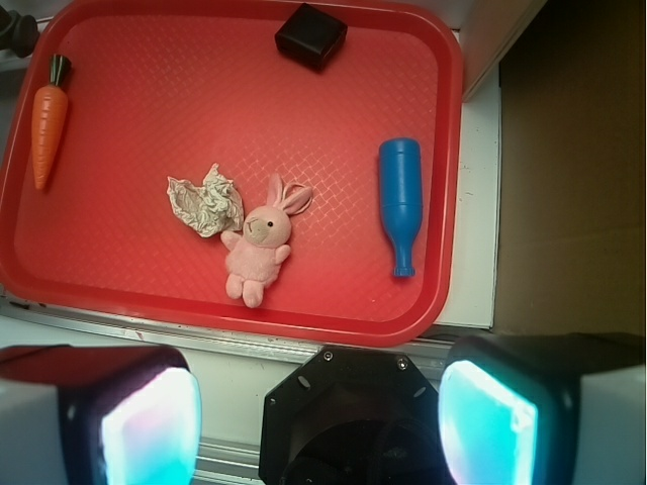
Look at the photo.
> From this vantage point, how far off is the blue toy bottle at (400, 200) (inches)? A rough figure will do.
approximately 10 inches
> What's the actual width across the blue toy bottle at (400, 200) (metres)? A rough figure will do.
approximately 0.03 metres
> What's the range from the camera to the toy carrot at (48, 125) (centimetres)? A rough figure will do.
approximately 29 centimetres
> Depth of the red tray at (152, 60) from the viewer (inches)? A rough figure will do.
approximately 12 inches
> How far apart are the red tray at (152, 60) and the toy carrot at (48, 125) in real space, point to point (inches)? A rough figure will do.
approximately 4 inches
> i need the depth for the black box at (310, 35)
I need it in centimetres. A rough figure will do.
approximately 28 centimetres
